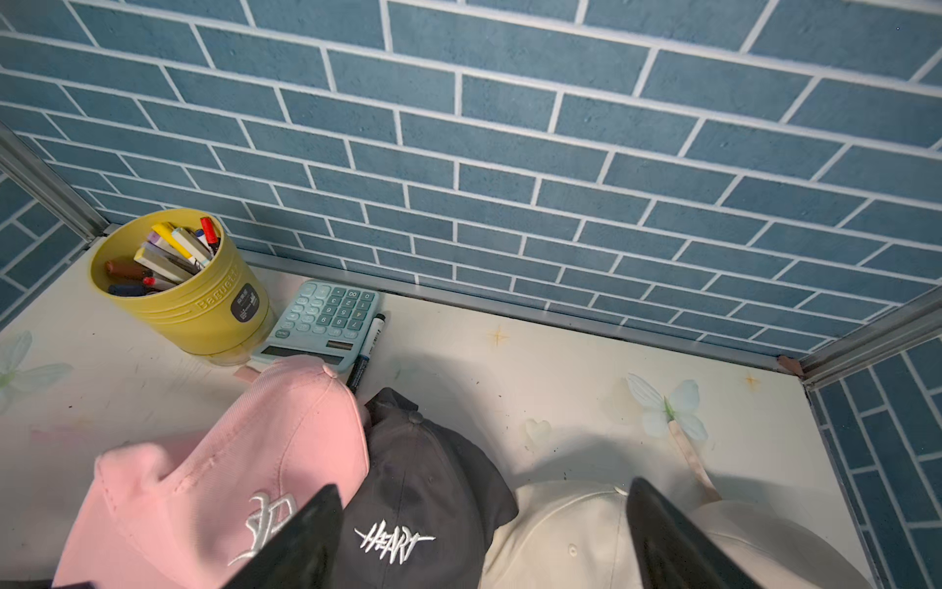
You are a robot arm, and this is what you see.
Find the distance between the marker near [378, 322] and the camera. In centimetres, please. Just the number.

47.6

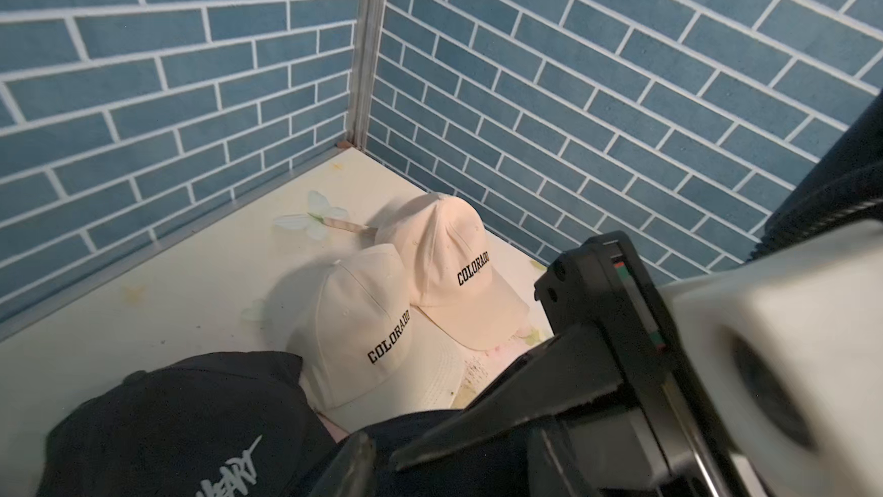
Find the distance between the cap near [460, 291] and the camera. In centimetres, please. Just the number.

51.8

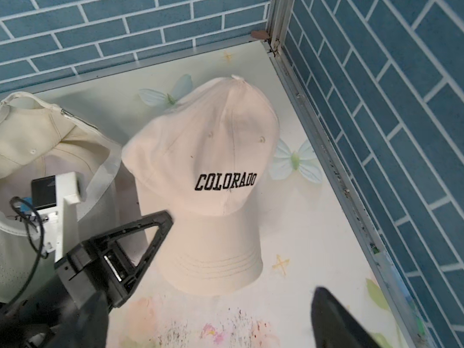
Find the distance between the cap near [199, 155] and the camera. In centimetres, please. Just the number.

29.8

